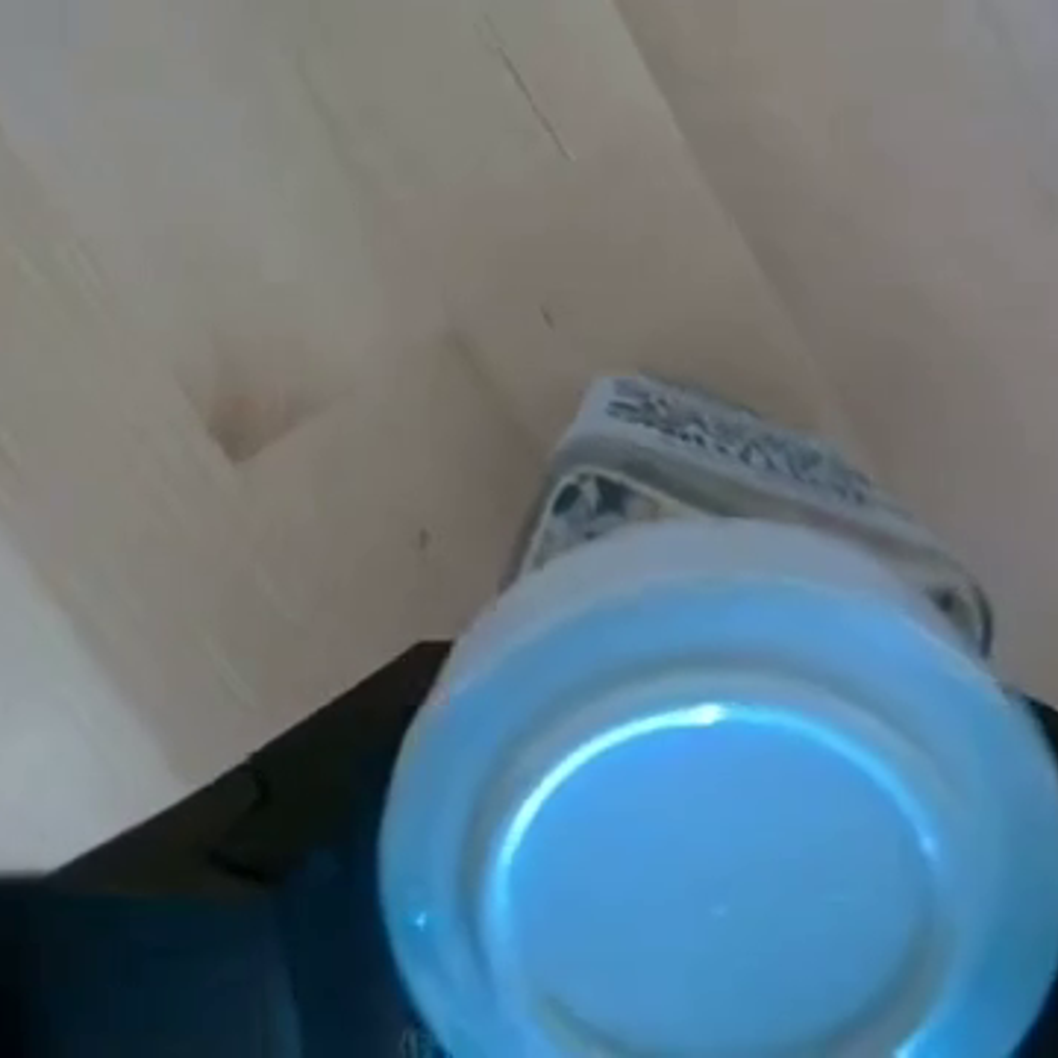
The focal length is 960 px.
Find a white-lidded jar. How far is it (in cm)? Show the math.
Pixel: (724, 794)
Edge pixels: (415, 718), (1033, 718)
Span in pixels = 1033 - 415 = 618 px
True span ≈ 4.0 cm
Depth = focal length × true span / span in pixels = 960 × 4.0 / 618 = 6.2 cm
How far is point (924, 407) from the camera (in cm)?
15.4
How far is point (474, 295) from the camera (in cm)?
15.6
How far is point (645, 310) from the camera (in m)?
0.15
